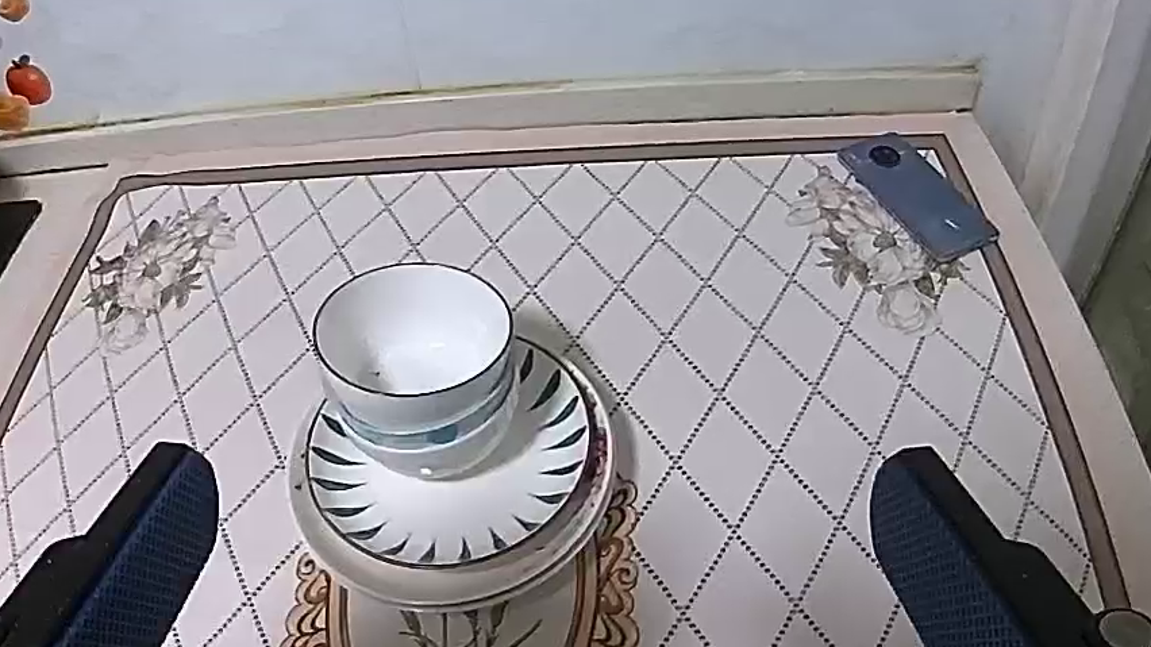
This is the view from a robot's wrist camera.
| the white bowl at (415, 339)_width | 109 millimetres. |
